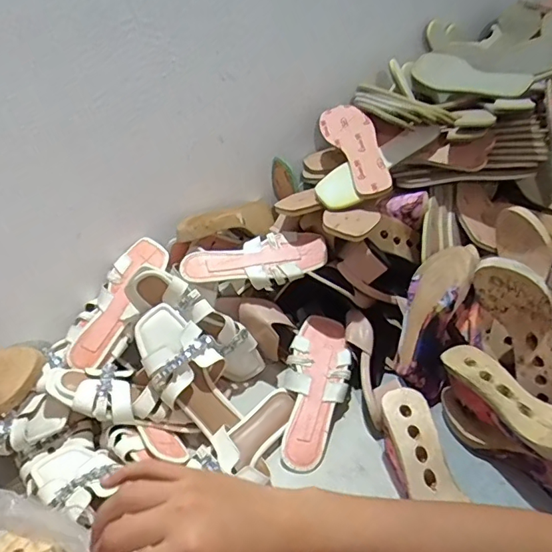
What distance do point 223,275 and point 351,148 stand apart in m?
0.308

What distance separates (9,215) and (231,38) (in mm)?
421

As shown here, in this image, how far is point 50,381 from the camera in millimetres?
688

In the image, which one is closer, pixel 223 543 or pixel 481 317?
pixel 223 543

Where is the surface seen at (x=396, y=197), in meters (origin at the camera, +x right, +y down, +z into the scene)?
(0.205, -0.134, 0.841)

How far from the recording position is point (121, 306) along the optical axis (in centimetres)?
77.7

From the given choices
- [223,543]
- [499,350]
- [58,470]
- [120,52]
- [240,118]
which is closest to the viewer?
[223,543]

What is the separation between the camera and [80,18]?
2.149 ft

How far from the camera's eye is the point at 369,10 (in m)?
1.008

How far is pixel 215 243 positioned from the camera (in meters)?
0.841

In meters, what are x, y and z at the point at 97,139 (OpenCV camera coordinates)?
(-0.265, -0.202, 0.736)

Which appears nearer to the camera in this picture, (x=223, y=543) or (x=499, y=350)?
(x=223, y=543)

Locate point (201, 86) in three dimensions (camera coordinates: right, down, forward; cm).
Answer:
(-11.8, -29.8, 77.9)

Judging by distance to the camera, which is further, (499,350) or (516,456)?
(499,350)

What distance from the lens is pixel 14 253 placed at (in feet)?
2.340

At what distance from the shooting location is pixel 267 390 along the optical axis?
0.818 meters

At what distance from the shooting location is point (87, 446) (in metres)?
0.667

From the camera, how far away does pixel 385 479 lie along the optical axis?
25.60 inches

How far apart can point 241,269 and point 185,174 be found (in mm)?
194

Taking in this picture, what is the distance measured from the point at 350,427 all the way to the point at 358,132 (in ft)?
1.606

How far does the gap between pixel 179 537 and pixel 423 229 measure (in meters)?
0.655

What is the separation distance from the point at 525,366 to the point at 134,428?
0.553m

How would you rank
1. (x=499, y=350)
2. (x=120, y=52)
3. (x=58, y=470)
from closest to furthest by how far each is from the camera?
(x=58, y=470)
(x=120, y=52)
(x=499, y=350)
